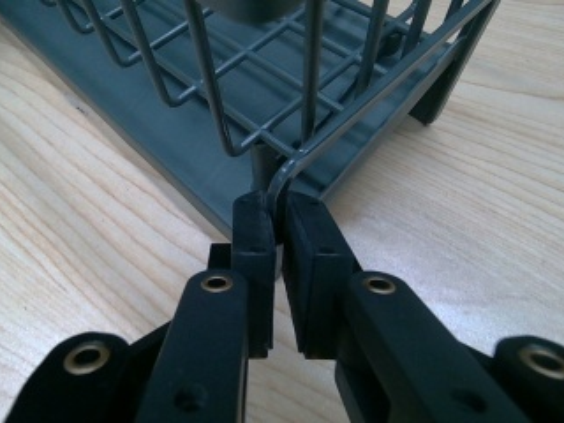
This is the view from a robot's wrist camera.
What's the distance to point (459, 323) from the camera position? 13 centimeters.
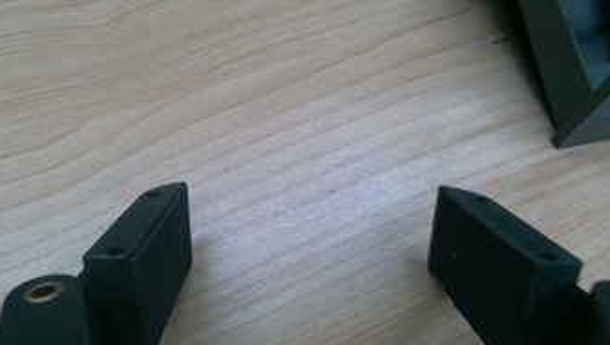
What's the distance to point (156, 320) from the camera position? 7 centimeters.
